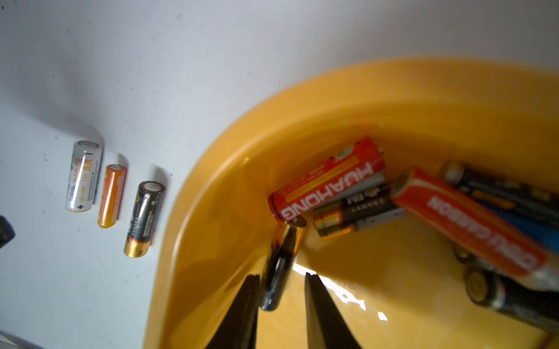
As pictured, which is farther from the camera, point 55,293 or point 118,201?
point 55,293

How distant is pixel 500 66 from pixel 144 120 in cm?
17.4

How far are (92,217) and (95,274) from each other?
4.8 cm

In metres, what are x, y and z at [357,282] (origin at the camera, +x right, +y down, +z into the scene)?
(0.041, 0.053, 0.101)

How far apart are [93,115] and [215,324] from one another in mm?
150

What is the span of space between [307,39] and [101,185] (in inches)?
6.48

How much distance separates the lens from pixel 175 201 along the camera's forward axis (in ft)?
0.411

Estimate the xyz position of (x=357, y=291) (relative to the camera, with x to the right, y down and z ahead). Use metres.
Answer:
(0.041, 0.058, 0.102)

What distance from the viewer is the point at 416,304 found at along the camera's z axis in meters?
0.095

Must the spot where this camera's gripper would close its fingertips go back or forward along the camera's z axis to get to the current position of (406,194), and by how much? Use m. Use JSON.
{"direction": "back", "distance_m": 0.024}

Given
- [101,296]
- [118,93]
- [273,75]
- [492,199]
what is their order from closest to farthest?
[492,199] → [273,75] → [118,93] → [101,296]

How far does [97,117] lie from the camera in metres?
0.132

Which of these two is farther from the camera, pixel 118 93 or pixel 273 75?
pixel 118 93

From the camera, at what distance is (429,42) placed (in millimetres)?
78

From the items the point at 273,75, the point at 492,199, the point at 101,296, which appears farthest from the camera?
the point at 101,296

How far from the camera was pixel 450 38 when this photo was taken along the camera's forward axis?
0.250 ft

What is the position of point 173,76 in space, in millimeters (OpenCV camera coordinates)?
(-60, -51, 111)

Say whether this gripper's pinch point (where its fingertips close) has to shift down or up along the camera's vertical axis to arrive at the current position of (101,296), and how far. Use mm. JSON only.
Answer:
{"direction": "down", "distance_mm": 46}

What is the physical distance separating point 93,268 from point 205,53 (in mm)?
183

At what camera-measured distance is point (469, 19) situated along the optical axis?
2.90 inches

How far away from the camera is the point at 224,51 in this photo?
3.98 inches

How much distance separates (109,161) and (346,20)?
165mm

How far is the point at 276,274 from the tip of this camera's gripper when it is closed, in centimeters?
0.5

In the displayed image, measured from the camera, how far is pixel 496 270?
75 millimetres

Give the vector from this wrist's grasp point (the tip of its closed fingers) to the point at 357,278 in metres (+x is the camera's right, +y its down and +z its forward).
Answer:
(0.040, 0.000, 0.006)

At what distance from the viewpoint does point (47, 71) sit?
138mm

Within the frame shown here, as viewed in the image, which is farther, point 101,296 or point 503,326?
point 101,296
